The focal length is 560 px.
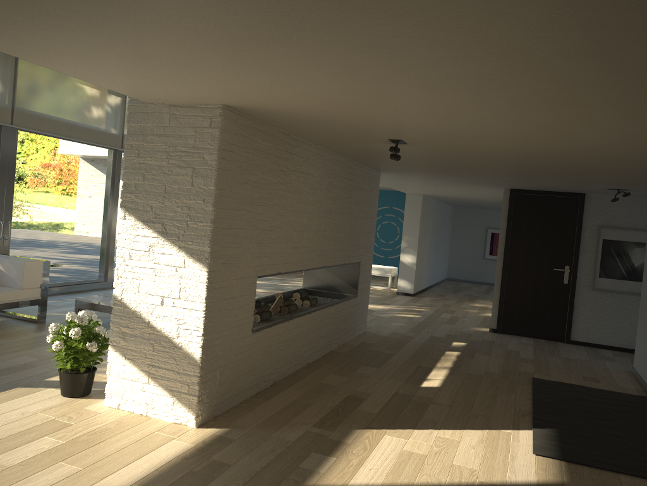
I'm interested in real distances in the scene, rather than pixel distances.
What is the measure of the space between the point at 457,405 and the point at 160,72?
3.19 meters

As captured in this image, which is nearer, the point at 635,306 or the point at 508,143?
the point at 508,143

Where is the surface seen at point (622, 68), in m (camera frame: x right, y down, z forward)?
(1.05, -0.59, 1.97)

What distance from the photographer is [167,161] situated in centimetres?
346

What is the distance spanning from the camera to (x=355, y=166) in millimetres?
5838

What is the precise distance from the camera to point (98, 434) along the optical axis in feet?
10.4

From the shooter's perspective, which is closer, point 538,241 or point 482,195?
point 538,241

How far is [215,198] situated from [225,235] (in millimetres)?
273

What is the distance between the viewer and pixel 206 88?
9.65 ft

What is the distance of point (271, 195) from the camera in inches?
159

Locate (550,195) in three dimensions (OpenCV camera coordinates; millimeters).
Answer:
(2960, -529, 7321)

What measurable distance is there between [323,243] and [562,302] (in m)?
3.85

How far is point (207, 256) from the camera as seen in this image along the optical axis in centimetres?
336

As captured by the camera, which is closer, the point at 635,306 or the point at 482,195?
the point at 635,306

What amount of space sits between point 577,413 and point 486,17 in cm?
367

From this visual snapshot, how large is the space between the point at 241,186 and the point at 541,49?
7.17 feet

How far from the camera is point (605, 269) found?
7.10 meters

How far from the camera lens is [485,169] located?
555 cm

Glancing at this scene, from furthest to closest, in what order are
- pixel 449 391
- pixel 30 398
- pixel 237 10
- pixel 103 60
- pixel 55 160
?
1. pixel 55 160
2. pixel 449 391
3. pixel 30 398
4. pixel 103 60
5. pixel 237 10

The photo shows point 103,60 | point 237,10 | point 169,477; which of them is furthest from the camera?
point 169,477

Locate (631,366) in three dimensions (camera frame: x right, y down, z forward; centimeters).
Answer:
(344, 145, 626)

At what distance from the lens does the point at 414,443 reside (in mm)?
3455

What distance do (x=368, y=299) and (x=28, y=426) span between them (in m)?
4.28
